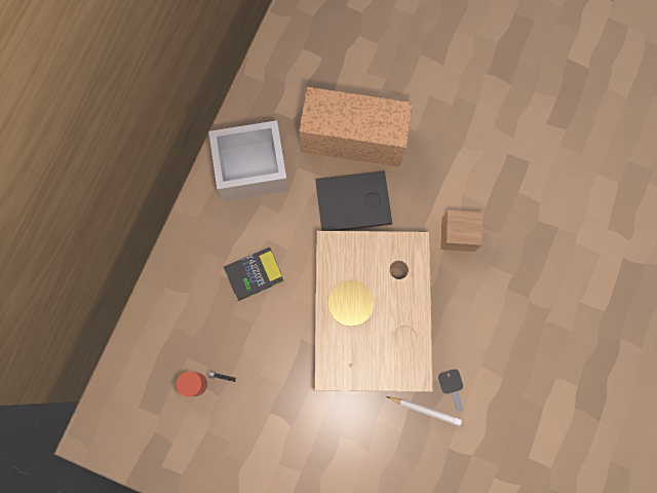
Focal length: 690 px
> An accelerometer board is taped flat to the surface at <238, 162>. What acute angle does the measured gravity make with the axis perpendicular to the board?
approximately 0°
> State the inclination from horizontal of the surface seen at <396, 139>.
approximately 0°
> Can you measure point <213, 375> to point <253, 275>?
approximately 13.0 centimetres
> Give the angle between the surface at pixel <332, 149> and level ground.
approximately 90°
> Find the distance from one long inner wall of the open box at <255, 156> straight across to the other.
approximately 5.8 centimetres
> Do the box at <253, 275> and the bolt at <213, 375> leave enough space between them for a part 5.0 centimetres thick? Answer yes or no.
yes
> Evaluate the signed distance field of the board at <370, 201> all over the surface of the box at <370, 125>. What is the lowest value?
approximately 1.1 centimetres
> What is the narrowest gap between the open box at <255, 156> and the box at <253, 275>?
approximately 7.1 centimetres
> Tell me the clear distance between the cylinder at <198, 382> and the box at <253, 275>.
approximately 9.8 centimetres
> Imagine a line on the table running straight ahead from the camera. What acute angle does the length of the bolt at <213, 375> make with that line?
approximately 80°
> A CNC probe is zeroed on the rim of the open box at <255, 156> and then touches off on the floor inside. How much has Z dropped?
approximately 4.6 centimetres
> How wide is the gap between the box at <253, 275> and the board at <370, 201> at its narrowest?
approximately 6.8 centimetres
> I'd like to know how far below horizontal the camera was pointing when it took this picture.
approximately 78°
